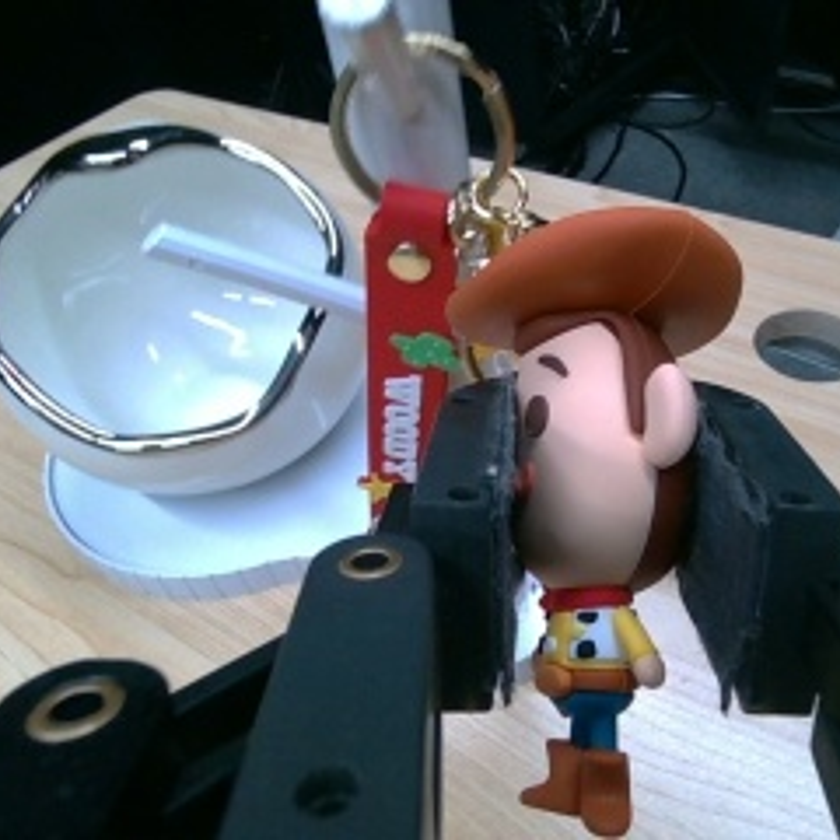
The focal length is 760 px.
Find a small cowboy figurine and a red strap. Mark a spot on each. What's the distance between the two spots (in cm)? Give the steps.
Small cowboy figurine: pixel (610, 292), depth: about 10.2 cm
Red strap: pixel (407, 285), depth: about 14.1 cm
Offset in the image plane: about 3.5 cm
Depth offset = 14.1 - 10.2 = 3.9 cm
Straight-line distance = sqrt(offset in the image plane^2 + depth offset^2) = sqrt(3.5^2 + 3.9^2) = 5.2 cm
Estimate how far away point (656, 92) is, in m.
1.854
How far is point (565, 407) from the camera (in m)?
0.098
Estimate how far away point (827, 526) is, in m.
0.076
